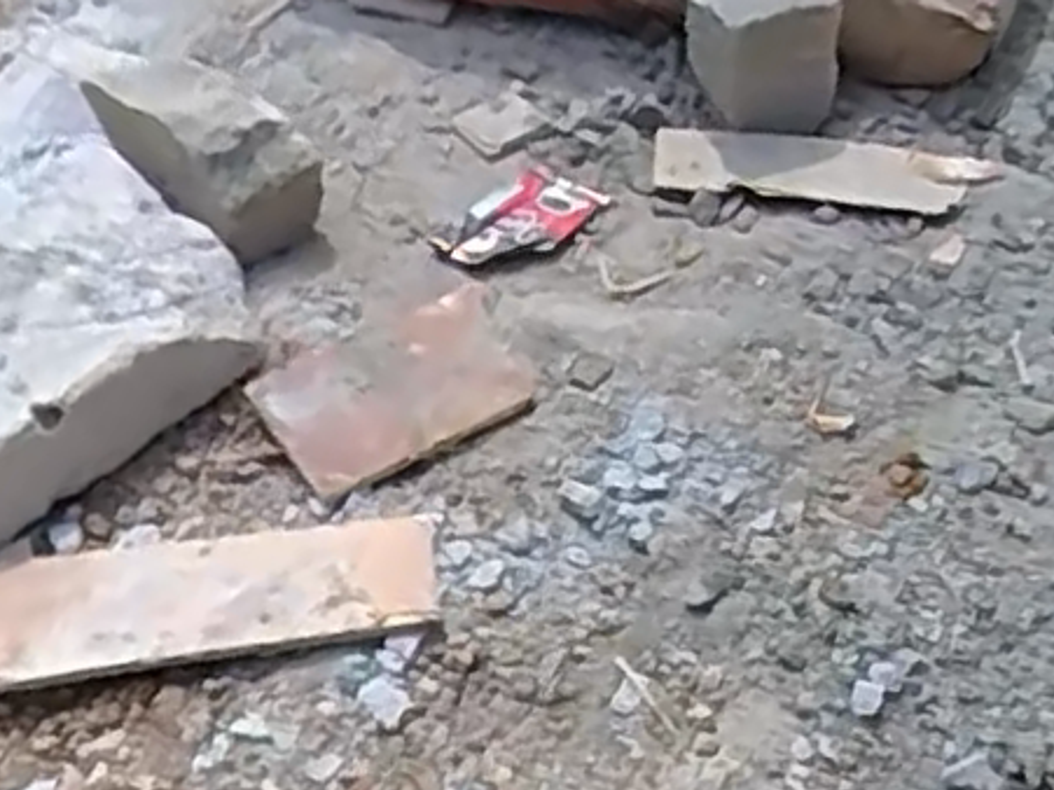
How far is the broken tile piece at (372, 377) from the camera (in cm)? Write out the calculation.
Opposite edges: (278, 445), (503, 339)
Actual size ≈ 14.9 cm
Size in pixels = √((503 - 278)² + (445 - 339)²) = 249 px
Focal length ≈ 1430 px
Depth = focal length × actual size / size in pixels = 1430 × 14.9 / 249 = 85.6 cm
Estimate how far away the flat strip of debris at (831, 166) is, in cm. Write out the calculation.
Opposite edges: (653, 155), (966, 186)
Actual size ≈ 21.8 cm
Size in pixels = √((966 - 653)² + (186 - 155)²) = 315 px
Depth = focal length × actual size / size in pixels = 1430 × 21.8 / 315 = 99.0 cm
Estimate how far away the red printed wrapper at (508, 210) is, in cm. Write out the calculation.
Opposite edges: (428, 241), (612, 201)
Actual size ≈ 12.7 cm
Size in pixels = √((612 - 428)² + (241 - 201)²) = 188 px
Depth = focal length × actual size / size in pixels = 1430 × 12.7 / 188 = 96.6 cm
